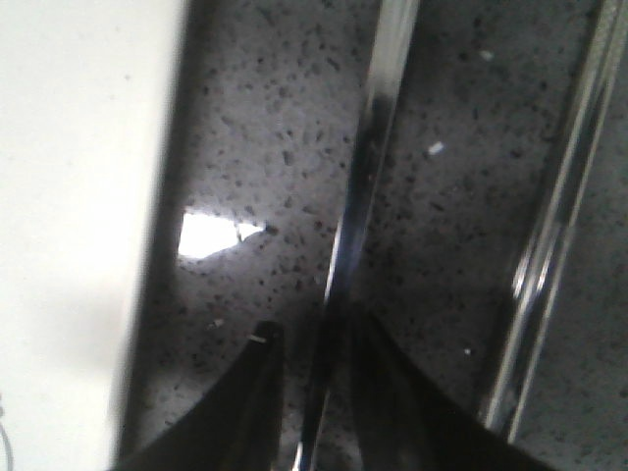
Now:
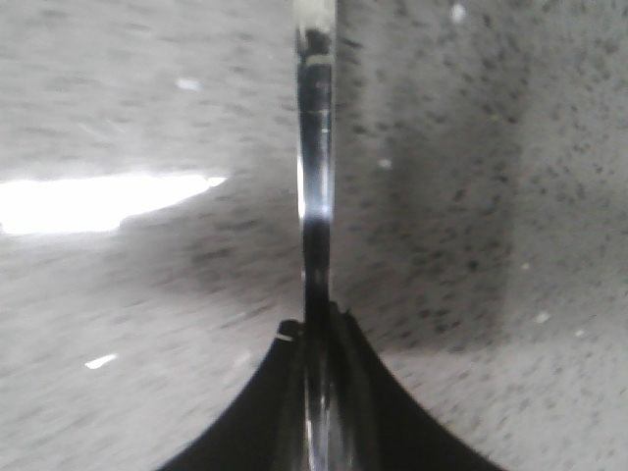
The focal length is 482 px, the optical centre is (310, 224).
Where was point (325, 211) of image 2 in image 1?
moved
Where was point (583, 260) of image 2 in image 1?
out of view
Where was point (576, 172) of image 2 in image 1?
out of view
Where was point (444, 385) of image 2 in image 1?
out of view
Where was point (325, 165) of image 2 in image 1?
moved
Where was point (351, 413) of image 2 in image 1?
on the gripper
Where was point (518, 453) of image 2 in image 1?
out of view
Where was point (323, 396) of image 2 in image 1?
moved
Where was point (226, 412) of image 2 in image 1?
on the gripper
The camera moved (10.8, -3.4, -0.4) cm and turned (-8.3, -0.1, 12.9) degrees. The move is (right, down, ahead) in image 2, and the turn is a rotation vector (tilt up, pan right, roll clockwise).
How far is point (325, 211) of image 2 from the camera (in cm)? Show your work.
In image 1: it moved, so can't triangulate
Depth by eye ~ 11.5 cm
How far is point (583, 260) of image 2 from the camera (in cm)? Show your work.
In image 1: out of view, so can't triangulate
Depth by eye ~ 13.3 cm
